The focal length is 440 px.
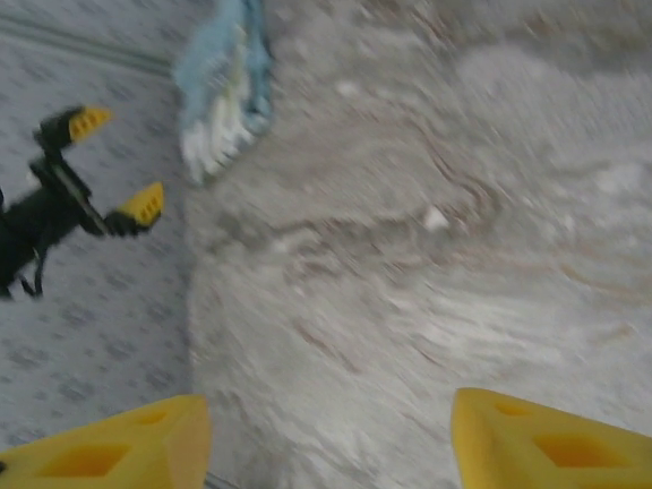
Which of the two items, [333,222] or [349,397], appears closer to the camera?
[349,397]

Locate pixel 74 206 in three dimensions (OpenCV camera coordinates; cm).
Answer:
(-25.5, -3.8, 44.4)

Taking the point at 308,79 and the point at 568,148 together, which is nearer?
the point at 568,148

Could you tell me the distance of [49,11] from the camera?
0.704 m

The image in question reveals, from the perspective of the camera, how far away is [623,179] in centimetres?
25.4

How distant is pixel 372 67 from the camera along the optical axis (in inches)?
16.57

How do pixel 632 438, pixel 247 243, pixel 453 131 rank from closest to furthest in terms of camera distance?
1. pixel 632 438
2. pixel 453 131
3. pixel 247 243

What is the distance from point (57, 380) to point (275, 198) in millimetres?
457

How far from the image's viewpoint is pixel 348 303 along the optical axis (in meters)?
0.436

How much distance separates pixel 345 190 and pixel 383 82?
0.108m

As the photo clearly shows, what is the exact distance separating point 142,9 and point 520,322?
2.427ft

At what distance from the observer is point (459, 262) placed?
1.110 feet

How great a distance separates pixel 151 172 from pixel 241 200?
29.8 cm

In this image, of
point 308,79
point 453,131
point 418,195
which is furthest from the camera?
point 308,79

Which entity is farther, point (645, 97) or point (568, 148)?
point (568, 148)

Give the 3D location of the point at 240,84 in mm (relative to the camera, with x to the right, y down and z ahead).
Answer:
(-114, -213, 587)

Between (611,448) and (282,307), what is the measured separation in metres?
0.473

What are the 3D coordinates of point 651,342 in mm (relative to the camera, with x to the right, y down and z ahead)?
(179, 54, 240)

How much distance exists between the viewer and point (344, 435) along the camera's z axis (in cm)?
43.4

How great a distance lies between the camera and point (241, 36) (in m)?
0.590

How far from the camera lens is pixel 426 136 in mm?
368

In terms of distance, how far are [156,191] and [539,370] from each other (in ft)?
1.448

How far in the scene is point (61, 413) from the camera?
2.188ft
